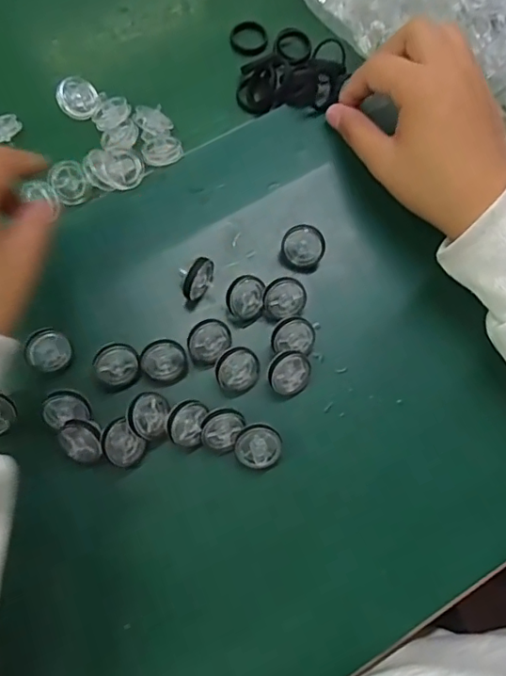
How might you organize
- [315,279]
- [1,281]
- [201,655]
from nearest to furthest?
[1,281], [201,655], [315,279]

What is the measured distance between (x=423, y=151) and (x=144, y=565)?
0.877ft

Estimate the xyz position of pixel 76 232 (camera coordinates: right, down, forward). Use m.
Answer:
(-0.102, -0.061, 0.307)

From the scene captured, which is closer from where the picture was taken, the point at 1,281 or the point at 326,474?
the point at 1,281

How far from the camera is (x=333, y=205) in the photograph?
0.328m

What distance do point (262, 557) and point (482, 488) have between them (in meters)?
0.127

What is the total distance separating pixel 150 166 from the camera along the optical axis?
0.329 m

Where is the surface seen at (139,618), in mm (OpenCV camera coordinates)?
(-59, 145, 275)

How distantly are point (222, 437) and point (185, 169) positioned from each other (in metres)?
0.165

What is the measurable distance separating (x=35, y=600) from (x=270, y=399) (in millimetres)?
156

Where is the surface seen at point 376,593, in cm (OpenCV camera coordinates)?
(6.7, 13.9, 28.8)

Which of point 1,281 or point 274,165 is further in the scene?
point 274,165

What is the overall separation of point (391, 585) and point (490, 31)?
34.4cm

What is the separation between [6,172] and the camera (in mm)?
228

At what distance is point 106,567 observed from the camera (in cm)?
27.9

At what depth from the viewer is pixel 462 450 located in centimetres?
29.6

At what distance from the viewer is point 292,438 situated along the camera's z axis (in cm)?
30.5

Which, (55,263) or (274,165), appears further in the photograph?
(274,165)

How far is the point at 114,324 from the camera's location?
1.022 feet

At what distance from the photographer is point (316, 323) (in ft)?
1.034

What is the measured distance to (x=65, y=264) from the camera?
30.3 centimetres

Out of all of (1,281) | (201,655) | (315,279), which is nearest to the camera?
(1,281)

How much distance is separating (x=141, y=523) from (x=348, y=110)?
26.7 centimetres
